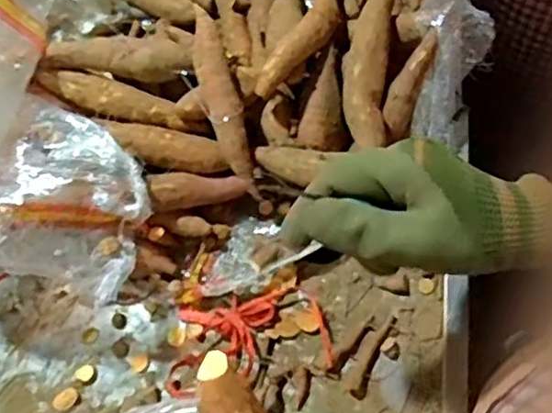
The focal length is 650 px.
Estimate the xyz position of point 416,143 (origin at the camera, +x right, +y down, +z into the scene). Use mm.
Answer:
(78, -35, 353)

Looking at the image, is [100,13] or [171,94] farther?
[100,13]

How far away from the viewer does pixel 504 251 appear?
13.65 inches

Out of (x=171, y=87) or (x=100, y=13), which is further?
(x=100, y=13)

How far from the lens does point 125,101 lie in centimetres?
55.1

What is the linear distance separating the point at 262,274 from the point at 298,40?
0.634ft

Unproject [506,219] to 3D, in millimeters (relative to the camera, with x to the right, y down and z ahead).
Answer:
(126, 7, 347)

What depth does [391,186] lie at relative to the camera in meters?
0.353

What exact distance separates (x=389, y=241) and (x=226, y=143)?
21.0 centimetres

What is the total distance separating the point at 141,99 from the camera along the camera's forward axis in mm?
550

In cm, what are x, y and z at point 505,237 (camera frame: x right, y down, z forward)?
(12.5, 1.6, 34.6)

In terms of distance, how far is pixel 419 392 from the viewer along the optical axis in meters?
0.506

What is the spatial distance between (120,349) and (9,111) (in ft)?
0.690

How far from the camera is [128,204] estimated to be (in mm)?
518

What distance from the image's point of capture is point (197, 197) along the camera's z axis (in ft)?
1.775

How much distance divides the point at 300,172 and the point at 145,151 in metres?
0.128

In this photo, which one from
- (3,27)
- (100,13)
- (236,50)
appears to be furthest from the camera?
(100,13)

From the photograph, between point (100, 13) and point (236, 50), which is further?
point (100, 13)

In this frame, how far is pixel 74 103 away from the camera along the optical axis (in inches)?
22.38

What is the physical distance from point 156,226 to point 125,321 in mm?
81

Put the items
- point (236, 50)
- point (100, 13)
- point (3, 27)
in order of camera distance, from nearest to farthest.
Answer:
point (3, 27) → point (236, 50) → point (100, 13)

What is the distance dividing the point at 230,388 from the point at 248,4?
0.429 meters

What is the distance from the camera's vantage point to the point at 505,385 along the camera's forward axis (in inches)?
15.80
